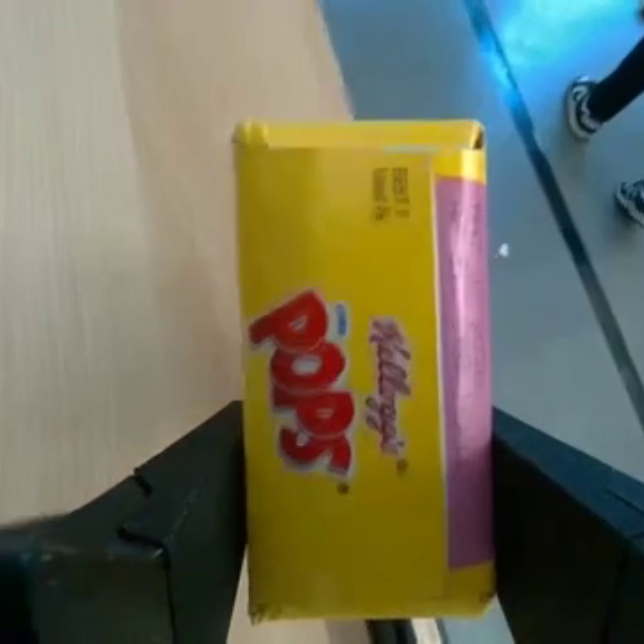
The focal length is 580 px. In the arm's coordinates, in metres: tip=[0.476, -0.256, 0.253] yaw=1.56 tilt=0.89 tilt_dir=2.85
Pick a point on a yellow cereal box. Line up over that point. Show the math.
Yellow cereal box: pixel (362, 194)
Spot straight below the gripper: (366, 422)
Gap right in the image ≈ -0.016 m
Gap up in the image ≈ 0.021 m
Image right, in the arm's axes = (cos(yaw), sin(yaw)) = (cos(1.56), sin(1.56)) = (0.011, 1.000)
Image up, in the arm's axes = (-sin(yaw), cos(yaw)) = (-1.000, 0.011)
Move = gap right · image right + gap up · image up = -0.016 · (0.011, 1.000) + 0.021 · (-1.000, 0.011) = (-0.021, -0.016) m
New position = tip + move = (0.476, -0.256) + (-0.021, -0.016) = (0.455, -0.272) m
Length of the move = √((-0.021)² + (-0.016)²) = 0.026 m
Already lined up (within 0.02 m)? 0.026 ≥ 0.02, so no
